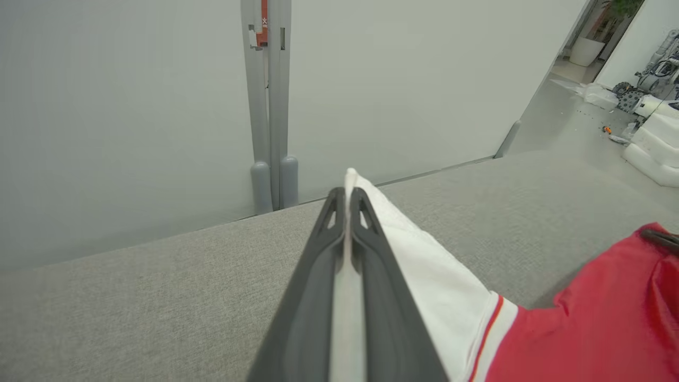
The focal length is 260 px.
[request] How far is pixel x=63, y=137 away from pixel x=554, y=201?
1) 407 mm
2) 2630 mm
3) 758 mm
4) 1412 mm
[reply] 3)
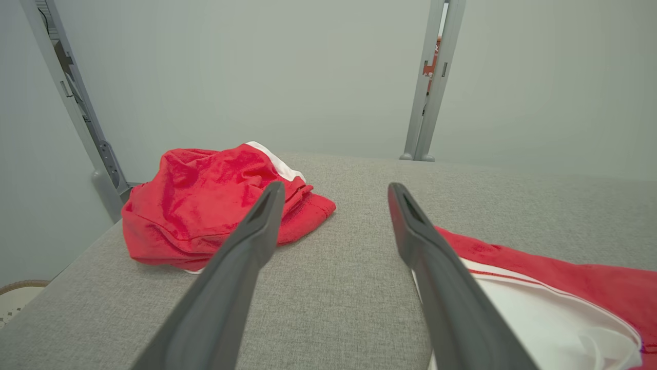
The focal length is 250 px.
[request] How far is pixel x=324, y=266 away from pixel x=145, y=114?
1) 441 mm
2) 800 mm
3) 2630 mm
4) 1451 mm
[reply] 2)
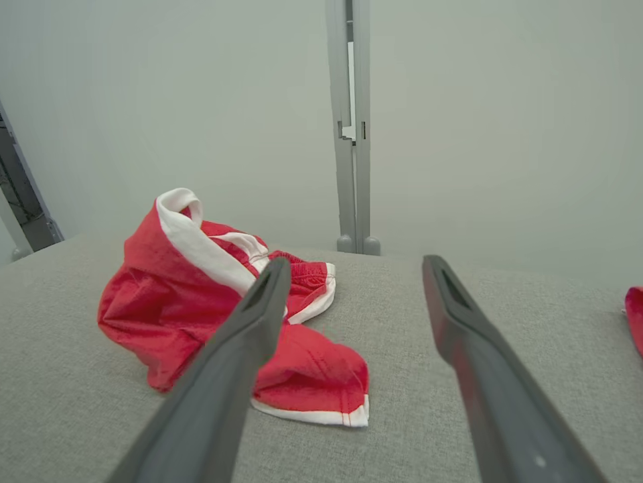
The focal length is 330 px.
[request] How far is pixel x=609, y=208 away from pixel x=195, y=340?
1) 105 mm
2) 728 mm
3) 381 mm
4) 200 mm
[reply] 2)
